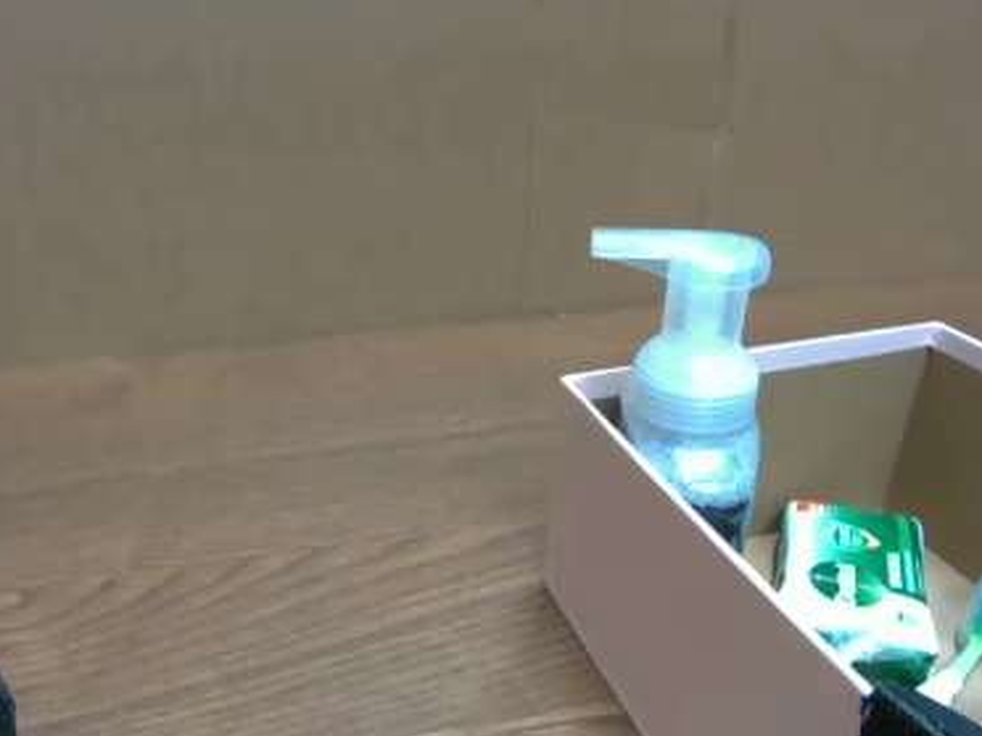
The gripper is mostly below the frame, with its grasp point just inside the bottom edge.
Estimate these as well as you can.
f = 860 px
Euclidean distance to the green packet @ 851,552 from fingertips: 12.2 inches
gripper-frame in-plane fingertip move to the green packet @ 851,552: 6.7 inches to the right / 5.3 inches down
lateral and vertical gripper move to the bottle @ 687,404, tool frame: 3.1 inches to the right / 1.9 inches down
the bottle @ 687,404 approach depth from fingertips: 7.1 inches
